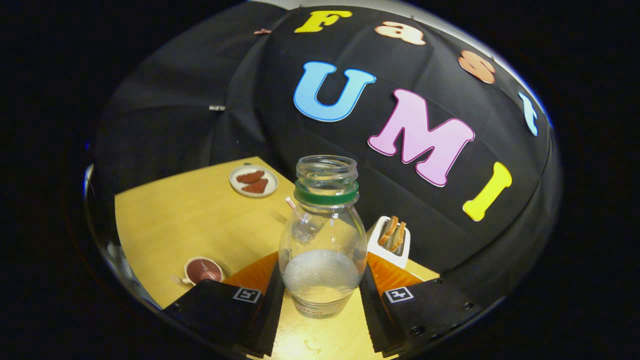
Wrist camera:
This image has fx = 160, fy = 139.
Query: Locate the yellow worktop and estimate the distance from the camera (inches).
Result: (199, 225), 14.2 in
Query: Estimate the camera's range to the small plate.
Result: The distance from the camera to the small plate is 24.9 in.
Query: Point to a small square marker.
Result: (247, 294)
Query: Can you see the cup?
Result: yes
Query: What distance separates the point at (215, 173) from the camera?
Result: The distance between the lens and the point at (215, 173) is 25.0 in.
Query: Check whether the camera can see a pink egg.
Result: no
